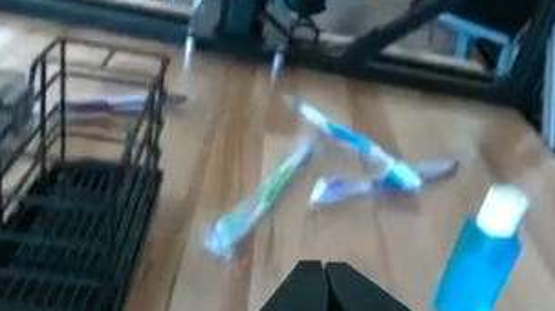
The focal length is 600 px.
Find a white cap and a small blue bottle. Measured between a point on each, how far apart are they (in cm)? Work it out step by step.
White cap: pixel (504, 205), depth ~ 32.0 cm
Small blue bottle: pixel (488, 247), depth ~ 33.2 cm
Gap in the image plane ~ 2.4 cm
Depth gap = 33.2 - 32.0 = 1.2 cm
Straight-line distance = sqrt(gap in the image plane**2 + depth gap**2) = sqrt(2.4**2 + 1.2**2) = 2.7 cm
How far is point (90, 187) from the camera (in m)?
0.396
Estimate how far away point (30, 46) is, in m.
0.637
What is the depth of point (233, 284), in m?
0.361
